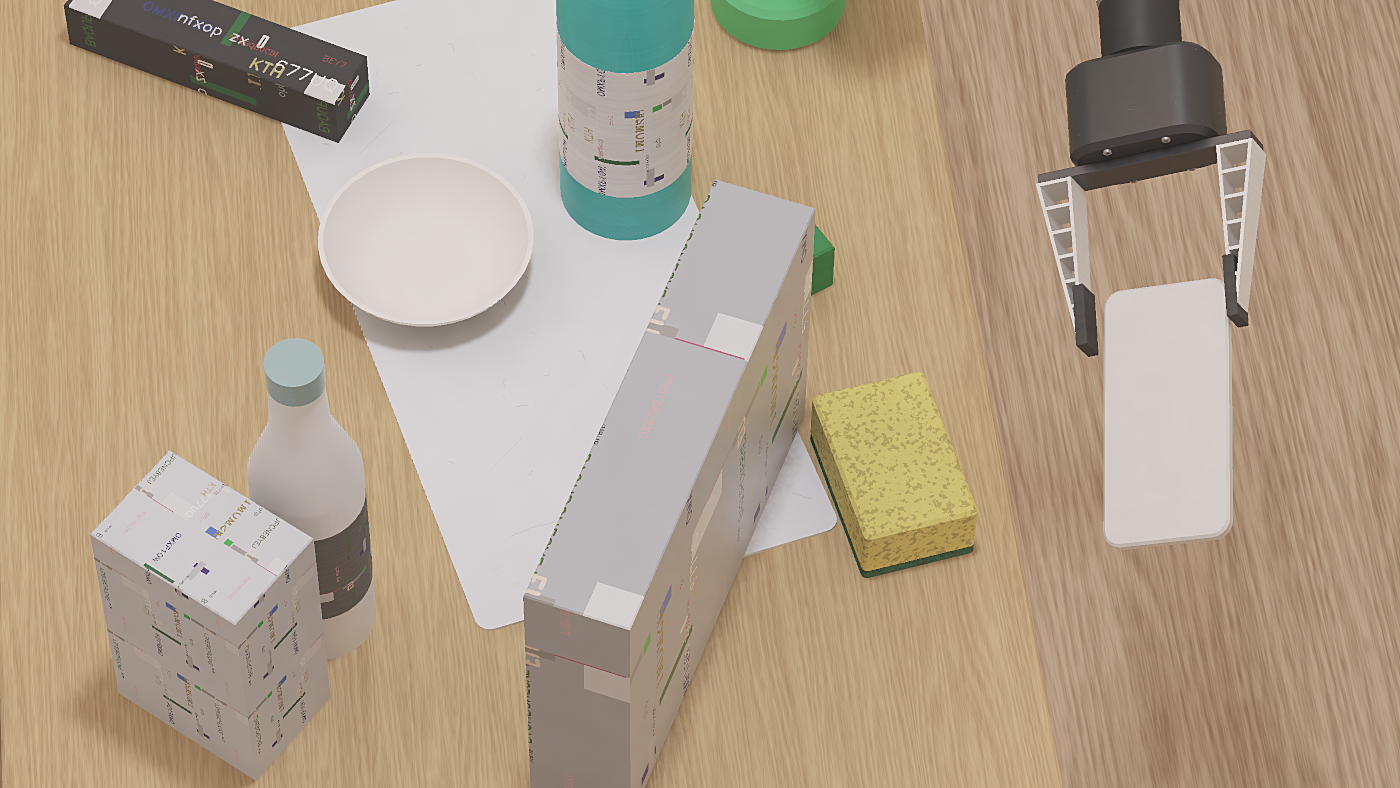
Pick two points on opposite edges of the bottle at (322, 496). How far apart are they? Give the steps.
Actual size ≈ 5.6 cm
Edge pixels: (256, 503), (365, 493)
Size in pixels = sqrt((365 - 256)^2 + (503 - 493)^2) = 109 px
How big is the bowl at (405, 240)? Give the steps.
Actual size ≈ 12.2 cm
Edge pixels: (318, 240), (533, 240)
Size in pixels = 533 - 318 = 215 px
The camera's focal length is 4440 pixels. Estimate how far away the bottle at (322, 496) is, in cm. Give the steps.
Depth = focal length * actual size / size in pixels = 4440 * 5.6 / 109 = 228.1 cm
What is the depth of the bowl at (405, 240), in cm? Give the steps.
Depth = focal length * actual size / size in pixels = 4440 * 12.2 / 215 = 251.9 cm
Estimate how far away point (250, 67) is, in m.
2.568
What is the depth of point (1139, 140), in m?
2.424
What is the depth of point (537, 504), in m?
2.438
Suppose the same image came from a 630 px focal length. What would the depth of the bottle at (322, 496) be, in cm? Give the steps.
Depth = focal length * actual size / size in pixels = 630 * 5.6 / 109 = 32.4 cm
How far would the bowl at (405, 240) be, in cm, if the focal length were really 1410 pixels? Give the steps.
Depth = focal length * actual size / size in pixels = 1410 * 12.2 / 215 = 80.0 cm
